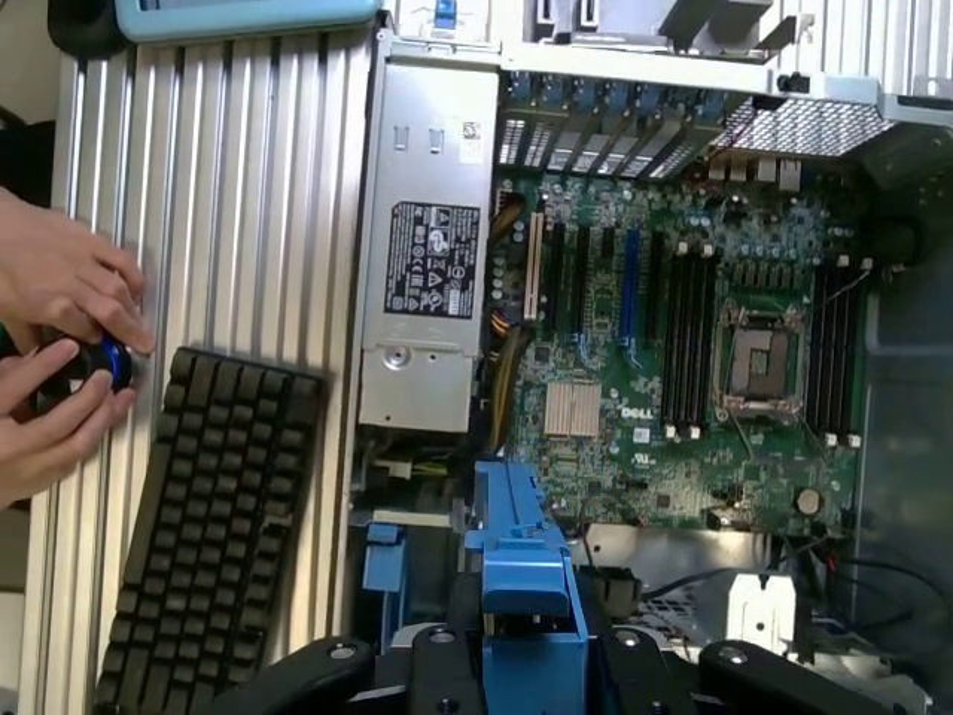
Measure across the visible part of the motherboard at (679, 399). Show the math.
Real size ≈ 28.9 cm
Edges: (679, 182), (679, 526)
Size in pixels = 526 - 182 = 344 px
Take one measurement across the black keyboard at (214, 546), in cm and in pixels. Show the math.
Real size ≈ 12.1 cm
Edges: (136, 528), (282, 562)
Size in pixels = √((282 - 136)² + (562 - 528)²) = 150 px
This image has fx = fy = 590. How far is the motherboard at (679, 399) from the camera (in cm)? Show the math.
Depth = focal length × real size / size in pixels = 590 × 28.9 / 344 = 49.6 cm
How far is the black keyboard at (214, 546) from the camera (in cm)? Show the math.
Depth = focal length × real size / size in pixels = 590 × 12.1 / 150 = 47.6 cm
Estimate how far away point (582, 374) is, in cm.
48.5
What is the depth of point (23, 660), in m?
0.50
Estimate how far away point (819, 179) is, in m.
0.49
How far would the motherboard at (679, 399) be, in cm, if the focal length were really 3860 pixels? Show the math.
Depth = focal length × real size / size in pixels = 3860 × 28.9 / 344 = 324.3 cm
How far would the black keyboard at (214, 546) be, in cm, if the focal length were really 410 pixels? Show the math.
Depth = focal length × real size / size in pixels = 410 × 12.1 / 150 = 33.1 cm
